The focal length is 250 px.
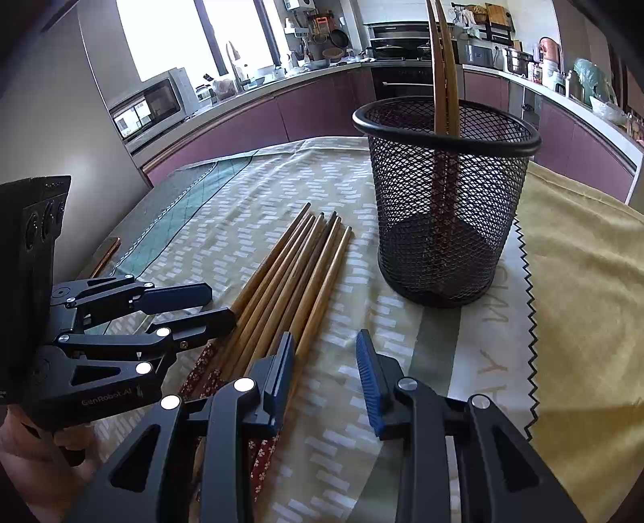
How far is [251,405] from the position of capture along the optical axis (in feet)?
0.237

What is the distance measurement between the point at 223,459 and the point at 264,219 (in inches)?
8.20

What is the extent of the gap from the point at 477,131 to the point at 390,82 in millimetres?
2314

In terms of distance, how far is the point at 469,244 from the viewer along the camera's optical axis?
96mm

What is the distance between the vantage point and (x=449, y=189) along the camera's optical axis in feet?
0.258

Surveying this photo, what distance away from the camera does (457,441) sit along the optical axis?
2.42 inches

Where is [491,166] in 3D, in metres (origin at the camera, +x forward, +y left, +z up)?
(0.067, -0.060, 0.040)

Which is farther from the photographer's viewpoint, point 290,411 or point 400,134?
point 290,411

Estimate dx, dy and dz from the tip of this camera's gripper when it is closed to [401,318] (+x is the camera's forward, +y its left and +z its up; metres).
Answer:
(0.004, -0.043, 0.014)

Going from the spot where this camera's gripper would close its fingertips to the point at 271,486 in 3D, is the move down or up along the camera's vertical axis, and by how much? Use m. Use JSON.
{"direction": "down", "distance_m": 0.065}

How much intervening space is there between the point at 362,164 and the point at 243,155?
21.5cm

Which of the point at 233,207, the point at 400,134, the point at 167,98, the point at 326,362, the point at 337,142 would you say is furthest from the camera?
the point at 167,98

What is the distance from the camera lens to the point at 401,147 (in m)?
0.077

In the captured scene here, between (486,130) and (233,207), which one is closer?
(486,130)

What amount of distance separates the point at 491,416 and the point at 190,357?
0.171 m

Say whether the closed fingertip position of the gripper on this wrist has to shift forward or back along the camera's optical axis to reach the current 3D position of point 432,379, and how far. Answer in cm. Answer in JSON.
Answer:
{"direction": "back", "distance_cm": 2.3}

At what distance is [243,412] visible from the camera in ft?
0.224

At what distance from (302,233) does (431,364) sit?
13.0 centimetres

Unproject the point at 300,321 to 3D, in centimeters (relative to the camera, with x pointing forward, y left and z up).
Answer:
(14.1, 1.3, -2.5)

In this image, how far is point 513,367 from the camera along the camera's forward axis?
9.5 cm

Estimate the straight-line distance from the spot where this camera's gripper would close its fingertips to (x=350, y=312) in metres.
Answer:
0.026

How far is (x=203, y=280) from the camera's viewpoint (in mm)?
192

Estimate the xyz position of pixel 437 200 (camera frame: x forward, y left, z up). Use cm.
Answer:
(8.5, -4.4, 3.0)

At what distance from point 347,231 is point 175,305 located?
5.46 inches

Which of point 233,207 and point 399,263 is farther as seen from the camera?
point 233,207

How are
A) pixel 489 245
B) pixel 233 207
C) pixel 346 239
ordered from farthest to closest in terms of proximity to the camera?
pixel 233 207 → pixel 346 239 → pixel 489 245

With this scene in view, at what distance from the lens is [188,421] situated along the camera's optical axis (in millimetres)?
62
